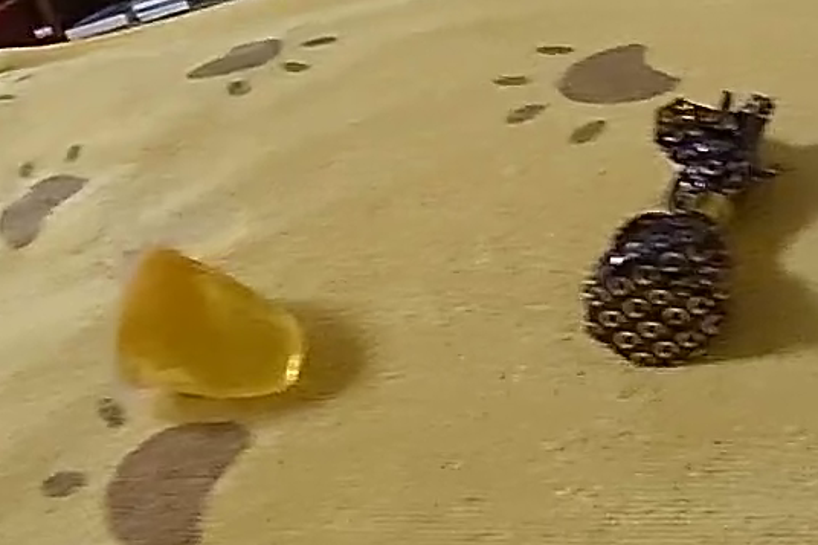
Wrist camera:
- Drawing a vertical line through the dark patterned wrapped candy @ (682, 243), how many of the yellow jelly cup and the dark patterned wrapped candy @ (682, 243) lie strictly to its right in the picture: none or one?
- None
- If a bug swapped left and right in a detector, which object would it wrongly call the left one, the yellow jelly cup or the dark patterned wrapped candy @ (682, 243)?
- The dark patterned wrapped candy
